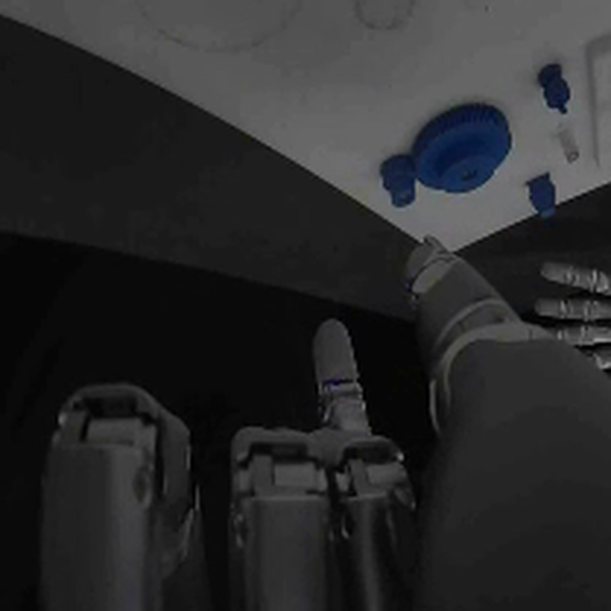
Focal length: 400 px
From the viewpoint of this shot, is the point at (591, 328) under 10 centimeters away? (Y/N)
N
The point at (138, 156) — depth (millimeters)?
199 millimeters
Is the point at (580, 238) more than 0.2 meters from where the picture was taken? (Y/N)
Y
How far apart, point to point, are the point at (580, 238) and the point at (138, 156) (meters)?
0.441 meters
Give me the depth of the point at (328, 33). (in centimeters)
15.5 centimeters
